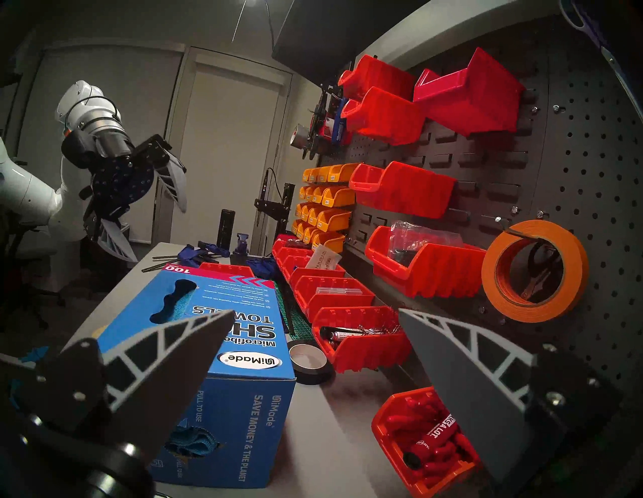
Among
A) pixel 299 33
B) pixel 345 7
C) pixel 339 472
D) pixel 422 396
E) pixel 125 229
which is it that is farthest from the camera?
pixel 125 229

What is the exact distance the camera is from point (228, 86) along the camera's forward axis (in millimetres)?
2224

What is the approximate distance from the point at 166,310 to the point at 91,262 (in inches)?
100.14

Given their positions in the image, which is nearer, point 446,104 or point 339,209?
point 446,104

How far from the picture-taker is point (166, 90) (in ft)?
6.763

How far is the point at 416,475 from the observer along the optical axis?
181 millimetres

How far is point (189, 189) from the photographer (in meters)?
2.360

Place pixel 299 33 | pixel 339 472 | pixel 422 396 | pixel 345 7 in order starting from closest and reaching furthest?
pixel 422 396, pixel 339 472, pixel 345 7, pixel 299 33

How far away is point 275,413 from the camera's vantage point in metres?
0.215

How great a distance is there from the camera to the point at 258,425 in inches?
8.42

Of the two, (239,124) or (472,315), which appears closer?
(472,315)

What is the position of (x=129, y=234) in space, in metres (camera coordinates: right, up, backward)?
(-1.910, 0.120, -2.280)

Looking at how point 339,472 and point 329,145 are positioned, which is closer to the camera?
point 339,472

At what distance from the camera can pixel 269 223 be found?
2.653 m

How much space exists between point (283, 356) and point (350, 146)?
2.526ft

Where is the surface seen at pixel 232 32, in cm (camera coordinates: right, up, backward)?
(-83.4, 212.9, -207.1)

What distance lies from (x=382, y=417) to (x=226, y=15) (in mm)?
3188

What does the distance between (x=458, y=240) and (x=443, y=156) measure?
187 millimetres

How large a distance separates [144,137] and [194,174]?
1.951 ft

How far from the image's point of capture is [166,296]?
0.287 meters

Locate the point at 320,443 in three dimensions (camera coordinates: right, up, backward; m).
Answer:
(0.004, -0.291, -0.326)

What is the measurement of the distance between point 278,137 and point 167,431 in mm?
2751

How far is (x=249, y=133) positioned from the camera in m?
2.408
